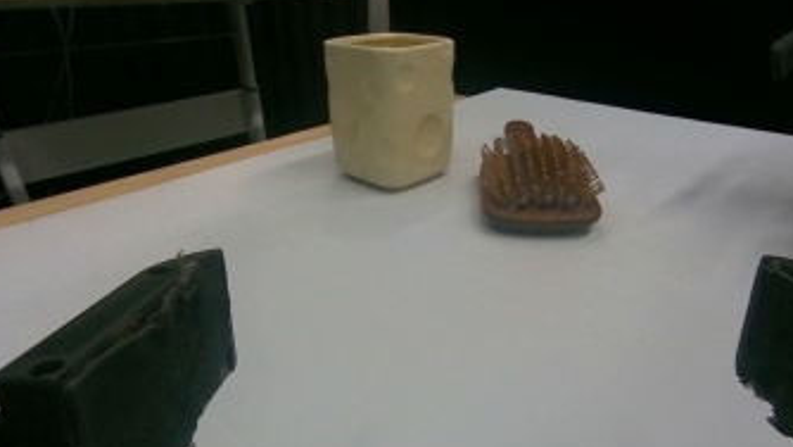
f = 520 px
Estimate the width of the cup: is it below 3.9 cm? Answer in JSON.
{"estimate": false}
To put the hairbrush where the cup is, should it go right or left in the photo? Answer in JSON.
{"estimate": "left"}
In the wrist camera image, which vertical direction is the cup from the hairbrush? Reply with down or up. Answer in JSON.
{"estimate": "up"}
